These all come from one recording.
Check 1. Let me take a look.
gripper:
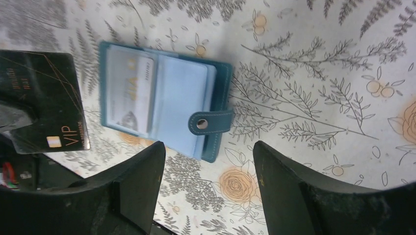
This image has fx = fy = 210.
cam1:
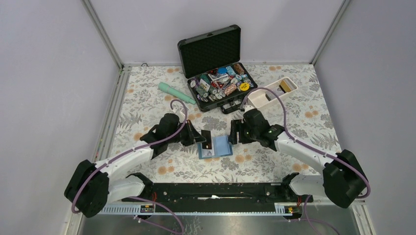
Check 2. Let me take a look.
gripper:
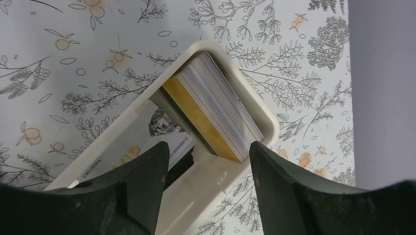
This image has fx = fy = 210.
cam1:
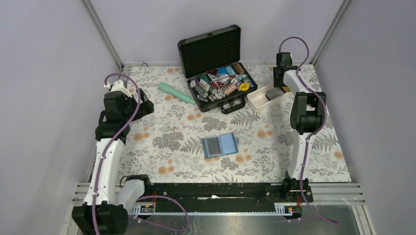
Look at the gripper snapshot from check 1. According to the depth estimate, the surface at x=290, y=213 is 0.080 m from the camera.
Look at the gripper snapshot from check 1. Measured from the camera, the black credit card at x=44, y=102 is 0.157 m away.
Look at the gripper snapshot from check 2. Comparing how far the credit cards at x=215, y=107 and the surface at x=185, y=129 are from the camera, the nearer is the credit cards at x=215, y=107.
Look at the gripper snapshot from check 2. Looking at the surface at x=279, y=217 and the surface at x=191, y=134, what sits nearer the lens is the surface at x=279, y=217.
